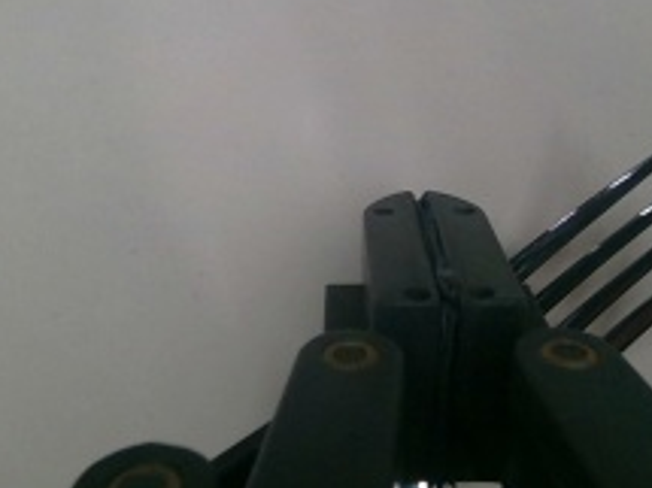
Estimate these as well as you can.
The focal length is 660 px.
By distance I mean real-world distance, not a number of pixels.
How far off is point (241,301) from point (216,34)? 0.047 m.
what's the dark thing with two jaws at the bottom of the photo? a robot gripper
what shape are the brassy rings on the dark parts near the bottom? they're round, like little circles.
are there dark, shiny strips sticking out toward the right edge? yes, there are
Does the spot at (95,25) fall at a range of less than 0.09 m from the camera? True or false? False.
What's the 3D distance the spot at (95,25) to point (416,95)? 0.059 m.
